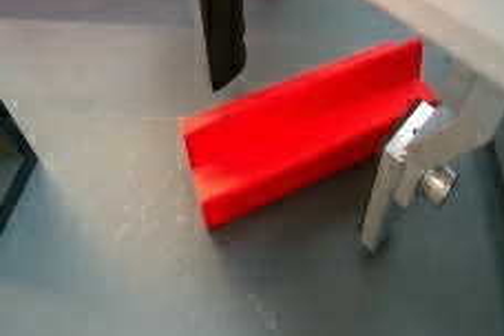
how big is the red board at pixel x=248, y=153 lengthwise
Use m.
The span of the red board at pixel x=248, y=153 along its longest direction is 0.099 m.
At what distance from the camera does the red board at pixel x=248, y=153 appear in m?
From the viewpoint of this photo, the red board at pixel x=248, y=153 is 0.133 m away.
